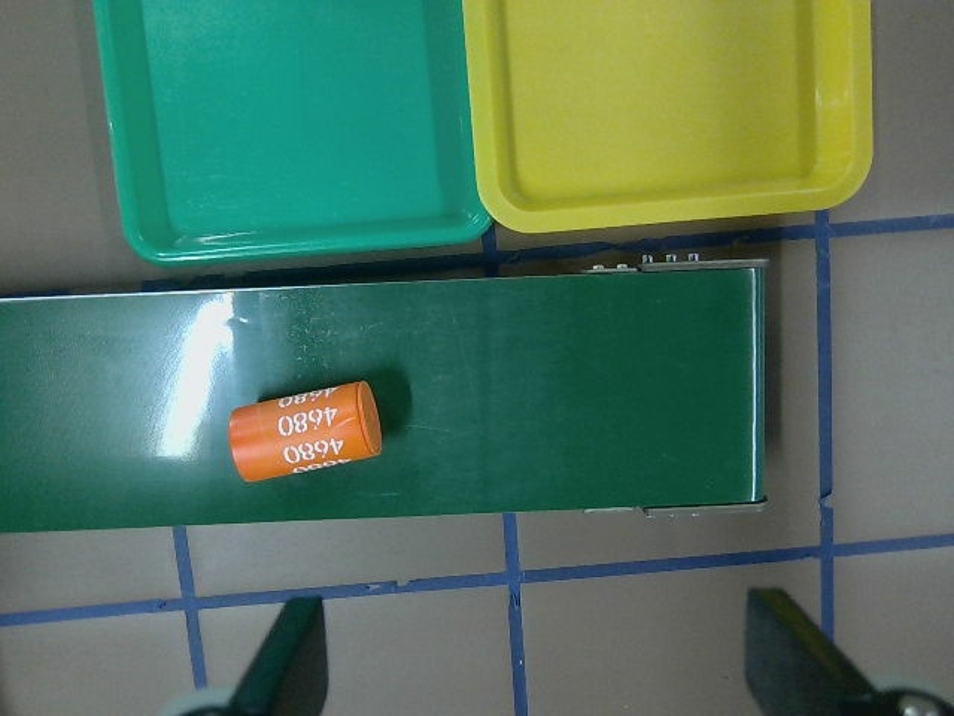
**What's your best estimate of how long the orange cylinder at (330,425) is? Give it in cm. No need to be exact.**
9 cm or so.

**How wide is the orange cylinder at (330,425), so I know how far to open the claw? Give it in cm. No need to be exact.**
My estimate is 5 cm.

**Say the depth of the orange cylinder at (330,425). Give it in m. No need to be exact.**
It's about 0.41 m away.

